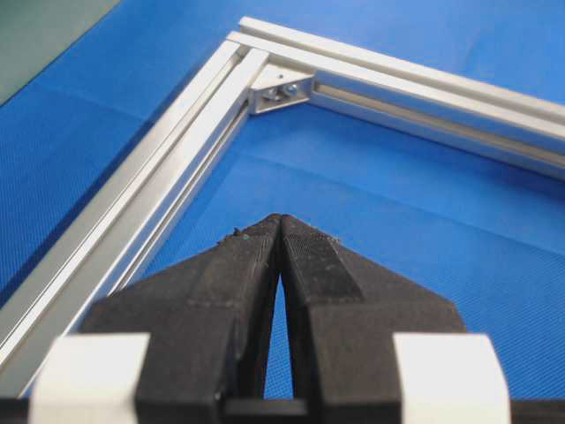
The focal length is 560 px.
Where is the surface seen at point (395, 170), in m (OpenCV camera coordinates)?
(0.069, -0.021, 0.314)

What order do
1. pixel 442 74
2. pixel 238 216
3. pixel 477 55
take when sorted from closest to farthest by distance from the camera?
pixel 238 216 → pixel 442 74 → pixel 477 55

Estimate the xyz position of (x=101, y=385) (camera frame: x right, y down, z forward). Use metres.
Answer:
(-0.019, 0.020, 0.064)

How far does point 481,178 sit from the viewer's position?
0.314 meters

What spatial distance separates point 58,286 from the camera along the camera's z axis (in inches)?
8.57

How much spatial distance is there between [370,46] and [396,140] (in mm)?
95

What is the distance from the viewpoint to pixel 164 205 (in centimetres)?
25.8

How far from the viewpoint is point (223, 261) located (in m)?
0.103

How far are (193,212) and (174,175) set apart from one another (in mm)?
27

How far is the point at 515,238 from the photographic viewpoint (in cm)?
28.7

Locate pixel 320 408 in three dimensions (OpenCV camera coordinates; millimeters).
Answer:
(5, 23, 63)

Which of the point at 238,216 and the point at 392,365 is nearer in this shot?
the point at 392,365

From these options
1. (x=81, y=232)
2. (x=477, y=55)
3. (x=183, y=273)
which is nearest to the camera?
(x=183, y=273)

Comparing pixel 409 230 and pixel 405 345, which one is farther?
pixel 409 230

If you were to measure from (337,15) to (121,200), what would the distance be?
9.58 inches

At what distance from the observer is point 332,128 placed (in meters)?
0.332

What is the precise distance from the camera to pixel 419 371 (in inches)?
2.55

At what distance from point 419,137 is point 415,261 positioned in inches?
3.63

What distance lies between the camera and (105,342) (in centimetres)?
7.0

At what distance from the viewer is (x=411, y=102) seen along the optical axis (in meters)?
0.322

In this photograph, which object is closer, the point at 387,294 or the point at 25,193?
the point at 387,294
